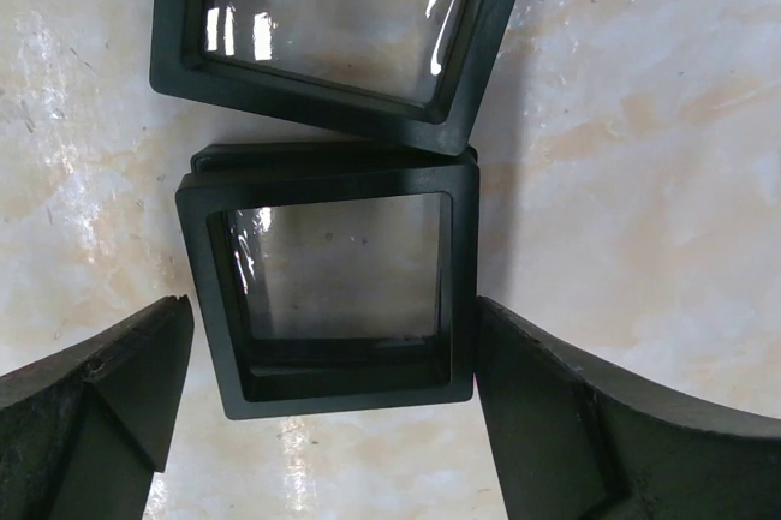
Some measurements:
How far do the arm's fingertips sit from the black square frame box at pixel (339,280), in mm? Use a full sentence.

The straight-line distance between the gripper tips and the black square frame box at pixel (339,280) is 9 mm.

